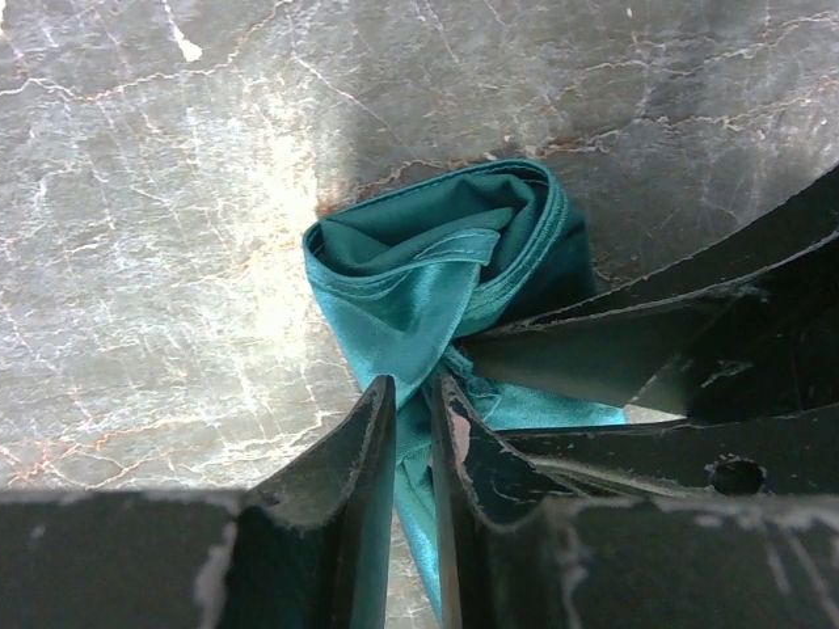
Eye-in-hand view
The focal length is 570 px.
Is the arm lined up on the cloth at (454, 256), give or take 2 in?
yes

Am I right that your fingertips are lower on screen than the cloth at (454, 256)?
Yes.

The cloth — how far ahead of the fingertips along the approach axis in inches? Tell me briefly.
1.0 in from the fingertips.

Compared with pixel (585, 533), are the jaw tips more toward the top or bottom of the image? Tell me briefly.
The jaw tips are nearer the top of the image than pixel (585, 533).

